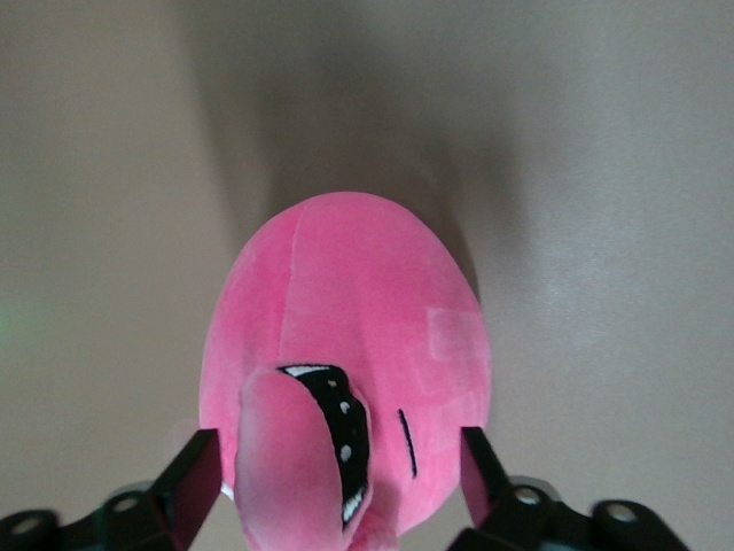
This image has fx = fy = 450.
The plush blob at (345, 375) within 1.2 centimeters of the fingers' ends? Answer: No
